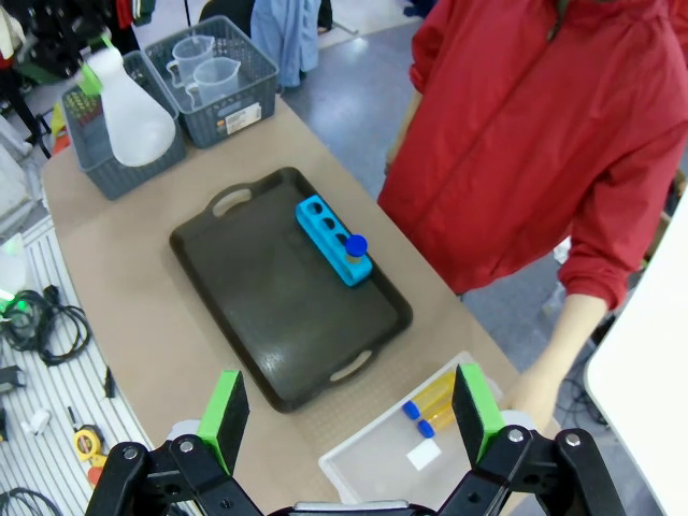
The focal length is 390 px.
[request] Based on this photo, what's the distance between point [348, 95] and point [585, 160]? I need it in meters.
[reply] 1.904 meters or so.
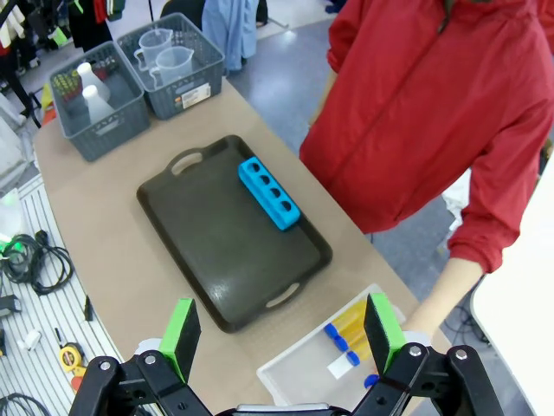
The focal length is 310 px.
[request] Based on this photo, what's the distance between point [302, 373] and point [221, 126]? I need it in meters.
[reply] 0.622 meters or so.
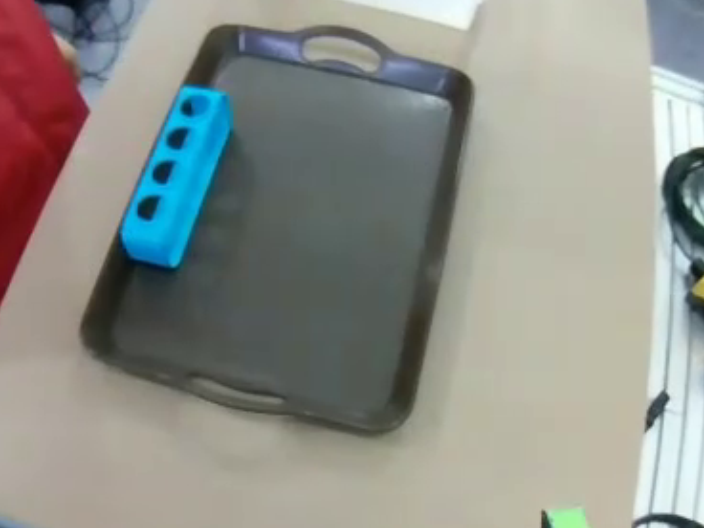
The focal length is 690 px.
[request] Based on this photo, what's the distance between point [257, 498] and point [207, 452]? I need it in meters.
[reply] 0.056 meters or so.
